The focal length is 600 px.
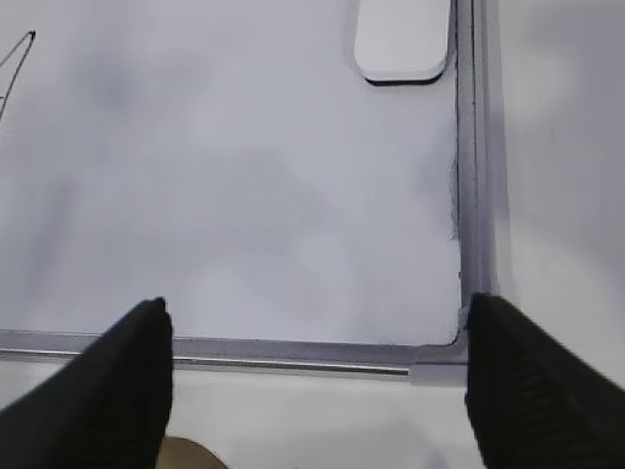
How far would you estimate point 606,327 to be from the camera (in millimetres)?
331

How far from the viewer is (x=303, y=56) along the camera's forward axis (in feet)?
1.454

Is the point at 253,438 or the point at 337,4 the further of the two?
the point at 337,4

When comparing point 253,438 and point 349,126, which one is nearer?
point 253,438

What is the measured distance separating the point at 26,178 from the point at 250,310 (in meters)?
0.215

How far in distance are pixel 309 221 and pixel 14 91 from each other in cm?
28.9

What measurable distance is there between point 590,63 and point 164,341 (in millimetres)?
373

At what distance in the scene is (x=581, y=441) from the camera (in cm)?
7.5

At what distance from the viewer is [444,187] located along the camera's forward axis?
0.376m

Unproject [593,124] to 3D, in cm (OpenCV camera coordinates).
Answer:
(17.8, -7.0, 37.8)

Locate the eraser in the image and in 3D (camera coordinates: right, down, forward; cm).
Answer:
(406, 7), at (6.2, -15.1, 39.5)

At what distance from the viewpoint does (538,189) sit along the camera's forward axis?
370mm

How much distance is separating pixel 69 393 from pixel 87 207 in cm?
37.1

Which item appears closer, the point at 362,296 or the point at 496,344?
the point at 496,344

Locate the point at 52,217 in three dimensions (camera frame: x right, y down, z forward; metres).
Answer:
(-0.187, -0.013, 0.437)

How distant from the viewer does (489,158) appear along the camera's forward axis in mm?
384

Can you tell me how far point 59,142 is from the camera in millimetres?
464

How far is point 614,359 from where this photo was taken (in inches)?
12.74
